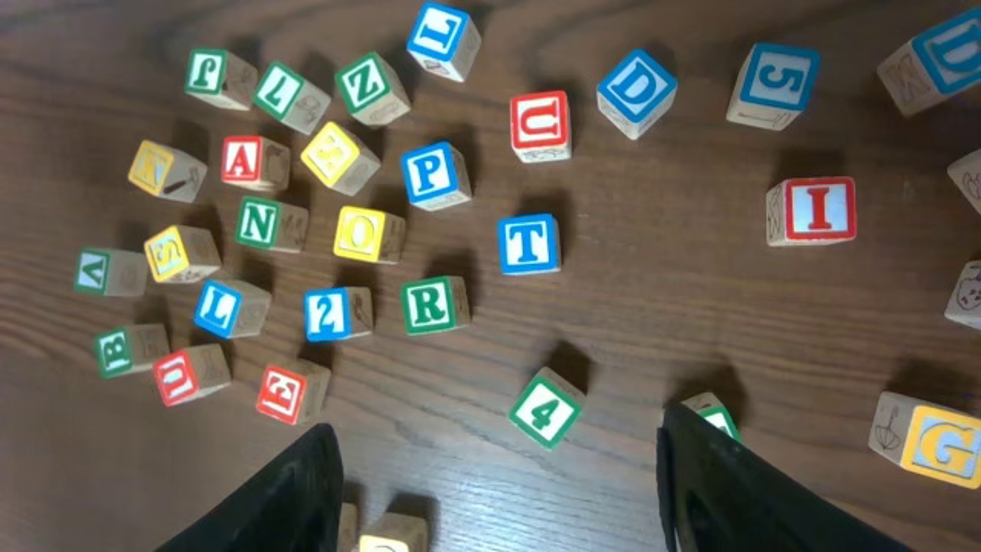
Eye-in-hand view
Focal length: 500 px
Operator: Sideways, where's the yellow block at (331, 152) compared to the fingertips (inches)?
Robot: Left 3.7 in
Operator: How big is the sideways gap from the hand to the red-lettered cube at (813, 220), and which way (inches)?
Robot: Right 6.1 in
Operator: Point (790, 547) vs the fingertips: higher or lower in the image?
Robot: Lower
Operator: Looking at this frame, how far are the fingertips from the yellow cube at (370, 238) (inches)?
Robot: Roughly 8.5 in
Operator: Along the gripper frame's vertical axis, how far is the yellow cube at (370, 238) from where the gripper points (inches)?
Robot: Down 1.2 in
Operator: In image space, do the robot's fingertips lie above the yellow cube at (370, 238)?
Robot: No
